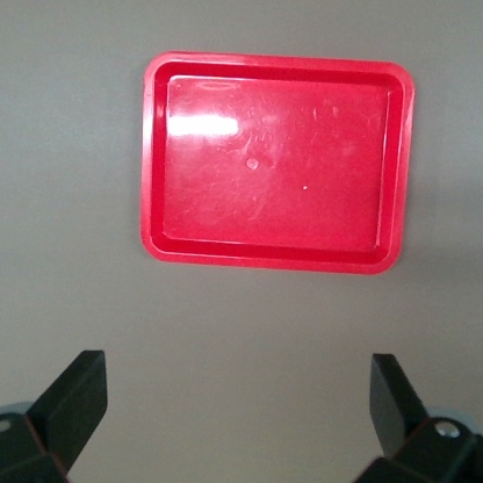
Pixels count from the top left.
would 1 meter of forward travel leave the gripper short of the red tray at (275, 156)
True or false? False.
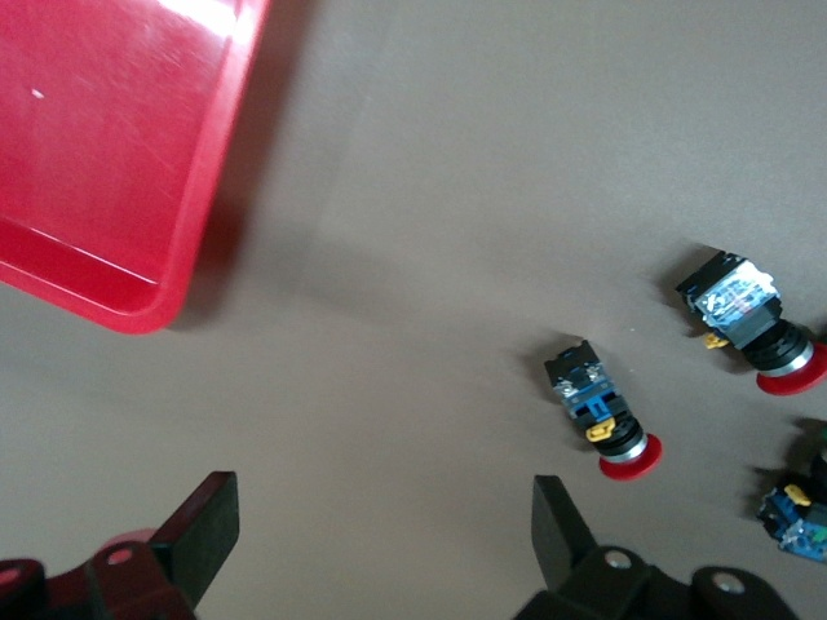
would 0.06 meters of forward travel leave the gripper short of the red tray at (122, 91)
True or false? True.
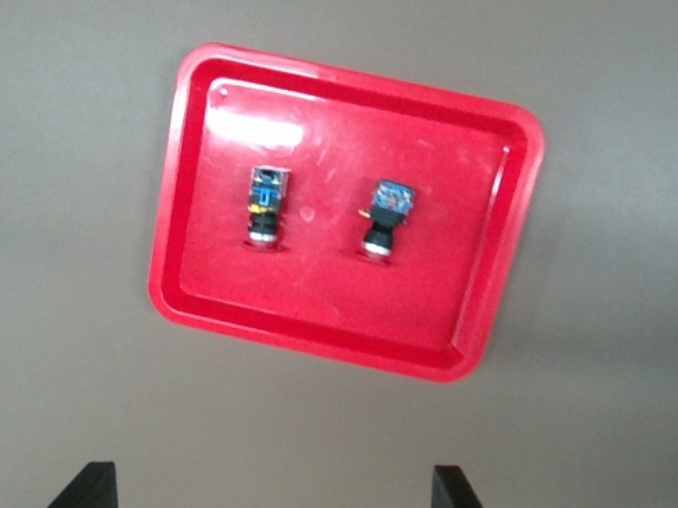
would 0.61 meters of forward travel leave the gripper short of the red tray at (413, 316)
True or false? False.
